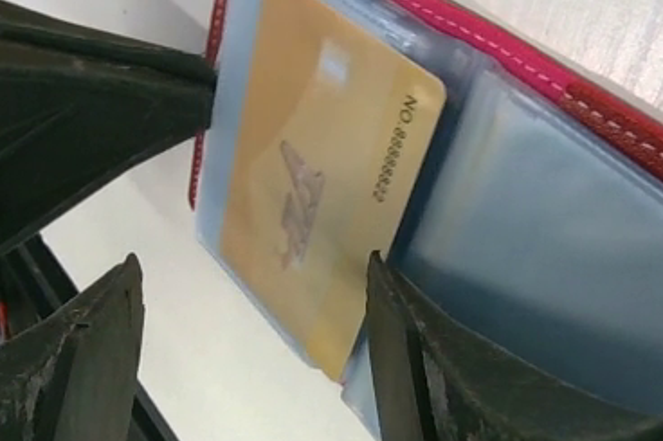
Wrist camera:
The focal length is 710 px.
Relative to my fingers, the gold VIP card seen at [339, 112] is on my right.
The forward distance from the fingertips along the approach axis to the gold VIP card is 1.1 in.
